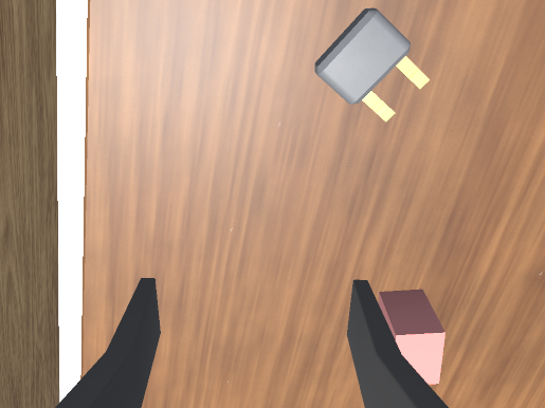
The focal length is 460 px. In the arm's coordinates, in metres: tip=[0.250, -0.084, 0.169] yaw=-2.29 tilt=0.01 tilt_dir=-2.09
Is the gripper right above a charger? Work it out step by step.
Charger: pixel (367, 60)
Going straight down, the gripper lands at: (253, 155)
Error right in the picture ≈ 0.052 m
Error up in the picture ≈ 0.054 m
Picture right, in the arm's axes = (cos(yaw), sin(yaw)) = (cos(-2.29), sin(-2.29)) = (-0.659, -0.752)
Picture up, in the arm's axes = (-sin(yaw), cos(yaw)) = (0.752, -0.659)
Move = error right × picture right + error up × picture up = 0.052 × (-0.659, -0.752) + 0.054 × (0.752, -0.659) = (0.006, -0.075) m
Goal = tip + move = (0.250, -0.084) + (0.006, -0.075) = (0.256, -0.159) m
Distance to move = √(0.006² + (-0.075)²) = 0.075 m
Lined up (within 0.02 m)? 0.075 ≥ 0.02, so no
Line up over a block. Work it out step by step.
Block: pixel (415, 330)
Going straight down, the gripper lands at: (253, 155)
Error right in the picture ≈ 0.090 m
Error up in the picture ≈ -0.090 m
Picture right, in the arm's axes = (cos(yaw), sin(yaw)) = (cos(-2.29), sin(-2.29)) = (-0.659, -0.752)
Picture up, in the arm's axes = (-sin(yaw), cos(yaw)) = (0.752, -0.659)
Move = error right × picture right + error up × picture up = 0.090 × (-0.659, -0.752) + (-0.090) × (0.752, -0.659) = (-0.127, -0.008) m
Goal = tip + move = (0.250, -0.084) + (-0.127, -0.008) = (0.123, -0.092) m
Distance to move = √((-0.127)² + (-0.008)²) = 0.127 m
Lined up already (within 0.02 m)? 0.127 ≥ 0.02, so no
